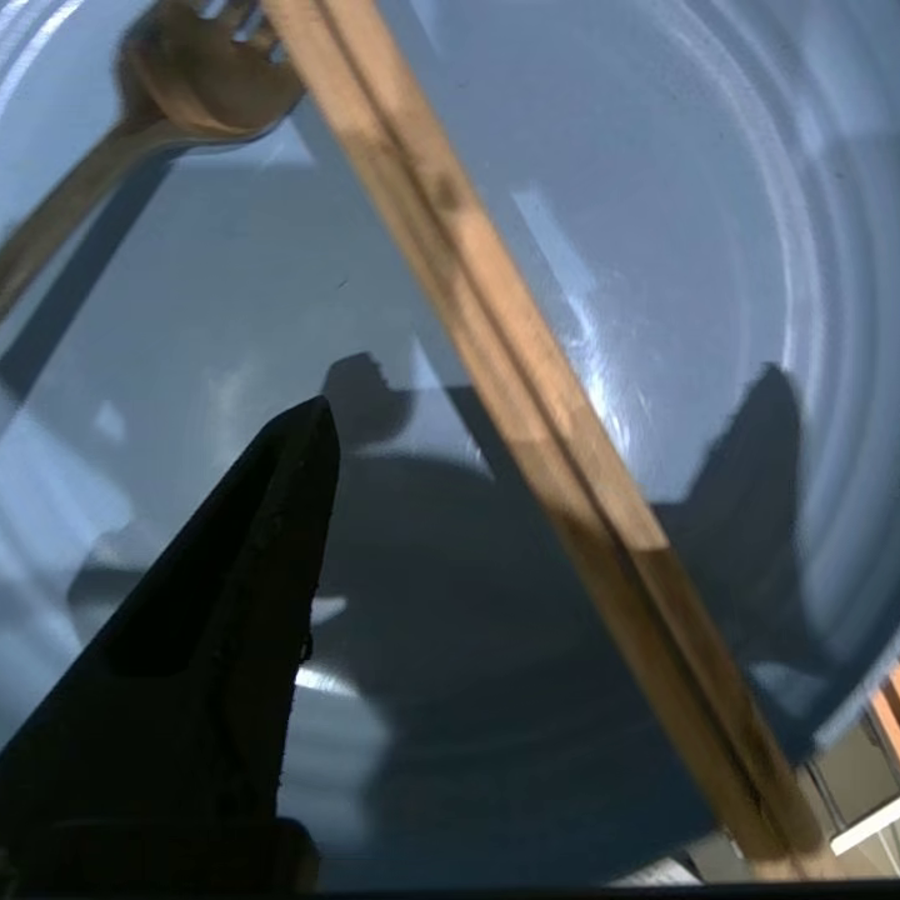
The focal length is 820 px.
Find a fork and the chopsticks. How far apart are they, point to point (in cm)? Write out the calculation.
Fork: pixel (20, 264), depth ≈ 14.7 cm
Chopsticks: pixel (531, 413), depth ≈ 14.0 cm
Offset in the image plane ≈ 9.8 cm
Depth offset = 14.7 - 14.0 = 0.7 cm
Straight-line distance = √(offset in the image plane² + depth offset²) = √(9.8² + 0.7²) = 9.8 cm
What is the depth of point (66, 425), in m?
0.16
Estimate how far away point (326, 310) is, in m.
0.16
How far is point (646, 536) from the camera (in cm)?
13.9
